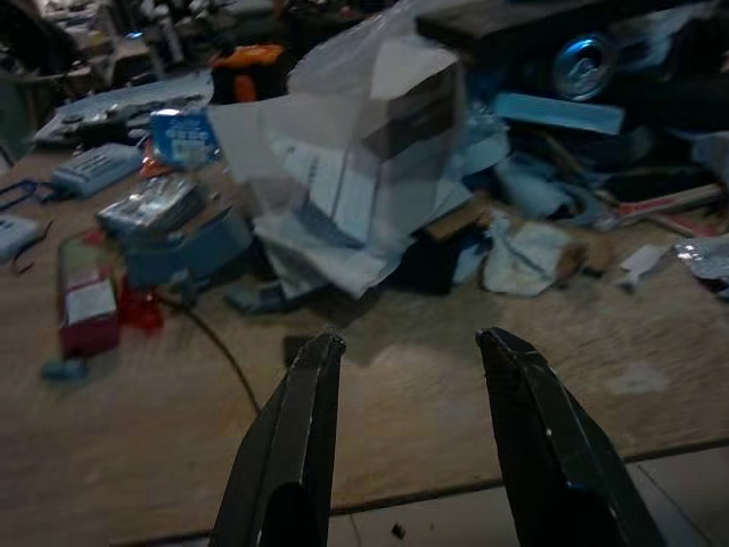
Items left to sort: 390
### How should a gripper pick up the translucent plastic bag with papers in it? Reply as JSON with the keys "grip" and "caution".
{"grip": "pinch a gathered fold of the bag near its top", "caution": "lift slowly so the thin plastic doesn't tear or spill its contents"}

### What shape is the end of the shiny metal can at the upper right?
Round, like a disc

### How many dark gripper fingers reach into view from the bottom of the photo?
There are two dark gripper fingers.

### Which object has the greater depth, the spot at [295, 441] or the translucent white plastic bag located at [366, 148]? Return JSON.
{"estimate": "translucent white plastic bag located at [366, 148]"}

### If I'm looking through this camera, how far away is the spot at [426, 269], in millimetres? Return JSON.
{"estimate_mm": 330}

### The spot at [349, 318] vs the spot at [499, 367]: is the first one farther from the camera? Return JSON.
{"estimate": true}

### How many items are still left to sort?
There are 390 items left to sort.

